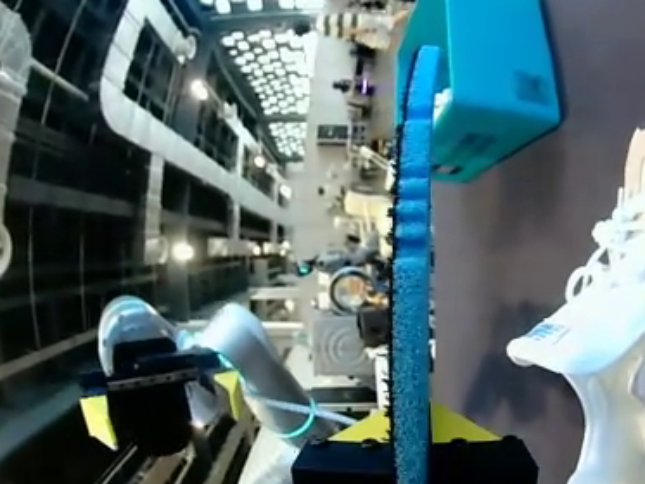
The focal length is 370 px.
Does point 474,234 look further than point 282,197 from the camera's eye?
No

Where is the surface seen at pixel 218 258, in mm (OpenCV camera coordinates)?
(-2235, 314, 7577)

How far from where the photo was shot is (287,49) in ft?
21.790

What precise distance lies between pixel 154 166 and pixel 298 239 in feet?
10.324

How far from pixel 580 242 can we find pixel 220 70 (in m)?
8.259

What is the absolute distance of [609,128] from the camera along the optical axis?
262mm

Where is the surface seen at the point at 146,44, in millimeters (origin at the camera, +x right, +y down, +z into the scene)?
(-3249, -3337, 5086)

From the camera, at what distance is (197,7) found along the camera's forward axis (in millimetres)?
5834

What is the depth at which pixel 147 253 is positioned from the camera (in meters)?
6.119

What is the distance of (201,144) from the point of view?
7.249 metres

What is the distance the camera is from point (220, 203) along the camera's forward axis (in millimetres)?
7738

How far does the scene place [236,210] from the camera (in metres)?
7.698

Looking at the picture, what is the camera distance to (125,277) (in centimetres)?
551.9

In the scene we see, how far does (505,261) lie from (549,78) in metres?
0.286

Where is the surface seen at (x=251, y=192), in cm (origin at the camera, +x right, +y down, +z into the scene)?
(-157.1, -106.6, 782.1)

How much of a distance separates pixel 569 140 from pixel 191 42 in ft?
24.856

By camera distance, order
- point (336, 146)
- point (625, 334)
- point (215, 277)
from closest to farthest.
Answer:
1. point (625, 334)
2. point (336, 146)
3. point (215, 277)

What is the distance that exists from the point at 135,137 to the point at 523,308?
20.286 ft

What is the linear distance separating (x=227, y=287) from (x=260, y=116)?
12.028 feet

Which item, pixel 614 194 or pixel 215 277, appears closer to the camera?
pixel 614 194

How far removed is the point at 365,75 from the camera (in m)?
6.458

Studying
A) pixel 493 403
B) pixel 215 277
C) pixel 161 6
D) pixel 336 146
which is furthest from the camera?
pixel 215 277

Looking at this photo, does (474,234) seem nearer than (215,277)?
Yes
